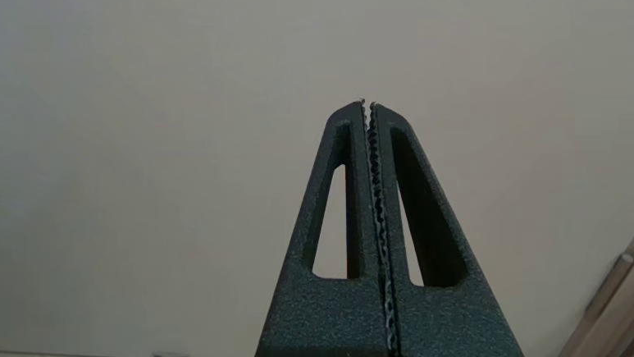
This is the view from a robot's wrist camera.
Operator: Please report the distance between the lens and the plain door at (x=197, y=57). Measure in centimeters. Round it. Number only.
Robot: 50
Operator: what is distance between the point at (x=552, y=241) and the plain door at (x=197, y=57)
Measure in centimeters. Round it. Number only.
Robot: 46
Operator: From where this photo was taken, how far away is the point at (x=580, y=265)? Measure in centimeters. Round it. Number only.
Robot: 67
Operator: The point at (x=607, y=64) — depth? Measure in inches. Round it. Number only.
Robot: 19
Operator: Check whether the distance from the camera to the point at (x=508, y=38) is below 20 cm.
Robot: No.
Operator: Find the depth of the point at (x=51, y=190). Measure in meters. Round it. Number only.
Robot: 0.62
